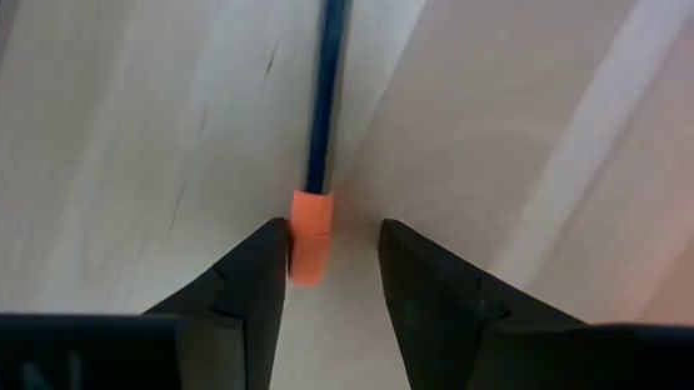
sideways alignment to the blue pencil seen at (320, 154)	Left by 5 mm.
